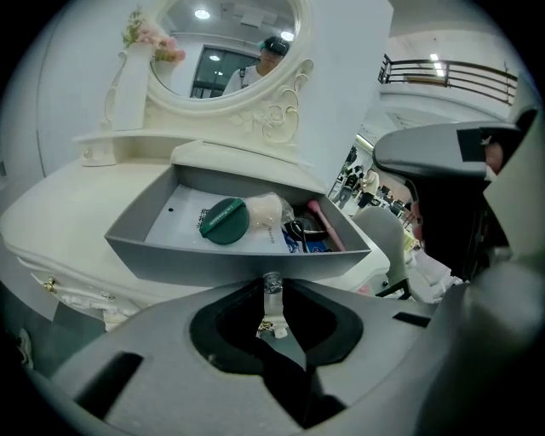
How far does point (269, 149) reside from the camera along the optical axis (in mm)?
398

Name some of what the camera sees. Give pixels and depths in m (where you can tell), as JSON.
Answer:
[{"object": "green round compact", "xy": [224, 222], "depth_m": 0.136}, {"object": "drawer", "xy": [238, 255], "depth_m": 0.096}, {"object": "oval mirror", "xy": [226, 43]}, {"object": "pink-handled brush", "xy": [328, 226], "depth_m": 0.183}]

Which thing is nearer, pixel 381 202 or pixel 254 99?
pixel 254 99

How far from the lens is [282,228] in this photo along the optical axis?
0.567 ft

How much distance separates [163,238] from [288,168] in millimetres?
243

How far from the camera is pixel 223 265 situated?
99 mm

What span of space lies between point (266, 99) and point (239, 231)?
0.399m

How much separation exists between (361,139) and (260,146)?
5.537m

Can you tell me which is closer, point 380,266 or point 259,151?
point 380,266

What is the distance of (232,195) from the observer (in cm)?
19.1

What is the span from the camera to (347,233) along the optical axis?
16.0cm

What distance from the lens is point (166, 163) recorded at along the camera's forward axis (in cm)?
27.9

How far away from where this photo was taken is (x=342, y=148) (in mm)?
500

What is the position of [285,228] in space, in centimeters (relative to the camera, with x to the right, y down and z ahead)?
(1.9, 1.7, 17.3)

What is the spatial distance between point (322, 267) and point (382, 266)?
0.645ft

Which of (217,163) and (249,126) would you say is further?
(249,126)

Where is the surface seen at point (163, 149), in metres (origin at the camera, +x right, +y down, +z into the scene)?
(-0.286, -0.175, 0.255)

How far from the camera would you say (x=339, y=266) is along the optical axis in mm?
130
